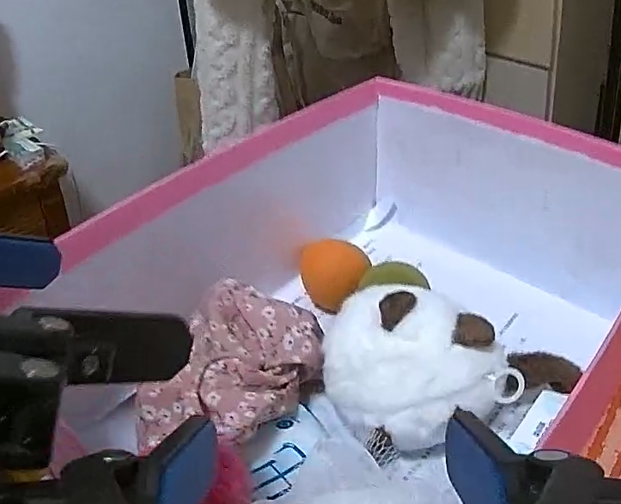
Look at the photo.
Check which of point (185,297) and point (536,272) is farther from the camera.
That would be point (536,272).
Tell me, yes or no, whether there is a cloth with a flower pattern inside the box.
Yes, there is.
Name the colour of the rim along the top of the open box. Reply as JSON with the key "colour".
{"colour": "pink"}
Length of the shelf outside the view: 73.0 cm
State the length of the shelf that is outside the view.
The shelf is 73.0 cm long.
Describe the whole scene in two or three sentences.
A large open box with white inner walls and a pink rim holds a fluffy plush toy, a bunched-up floral cloth, and orange and green rounded objects. Dark gripper parts show at the left and bottom edges. Behind the box are light-coloured textiles, a pale wall and part of a wooden piece of furniture.
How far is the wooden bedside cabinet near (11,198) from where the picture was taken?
Estimated at 925 mm.
